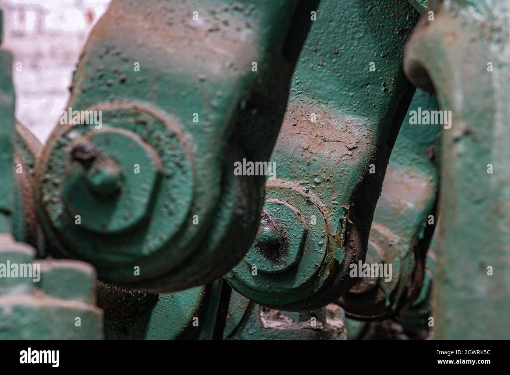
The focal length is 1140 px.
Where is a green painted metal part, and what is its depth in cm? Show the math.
Location: (400, 220)
Endpoints: (377, 318), (431, 98)
Size in pixels = √((431 − 377)² + (318 − 98)²) = 227 px
Physical size ≈ 25.0 cm
Depth = focal length × physical size ÷ size in pixels = 1140 × 25.0 ÷ 227 = 125.6 cm
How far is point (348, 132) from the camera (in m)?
1.002
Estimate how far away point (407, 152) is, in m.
1.321
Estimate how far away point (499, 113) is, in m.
0.738
